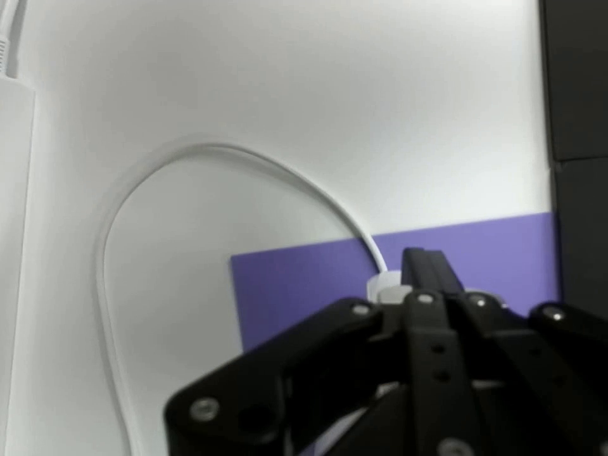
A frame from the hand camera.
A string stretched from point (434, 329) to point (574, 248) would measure 286 mm.
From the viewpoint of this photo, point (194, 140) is 368 mm away.
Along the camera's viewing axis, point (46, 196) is 385 mm out.
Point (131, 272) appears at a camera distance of 381 mm.
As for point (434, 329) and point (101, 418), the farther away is point (101, 418).
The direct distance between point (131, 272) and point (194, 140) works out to 116 mm.
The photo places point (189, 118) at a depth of 368 mm.
